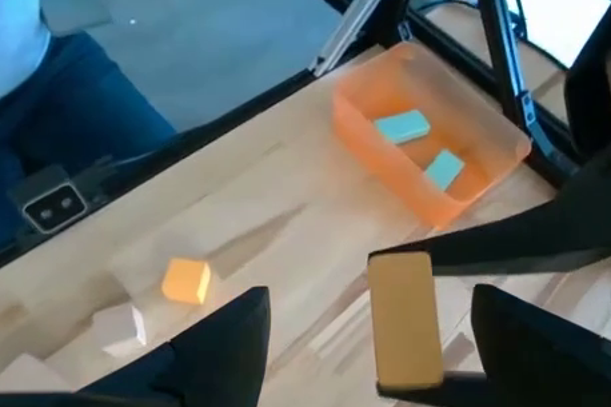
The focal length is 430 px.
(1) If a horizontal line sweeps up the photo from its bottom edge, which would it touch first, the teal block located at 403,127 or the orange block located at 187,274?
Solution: the orange block
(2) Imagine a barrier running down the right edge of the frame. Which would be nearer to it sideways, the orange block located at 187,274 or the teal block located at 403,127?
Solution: the teal block
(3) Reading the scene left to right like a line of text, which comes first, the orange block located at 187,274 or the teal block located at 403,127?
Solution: the orange block
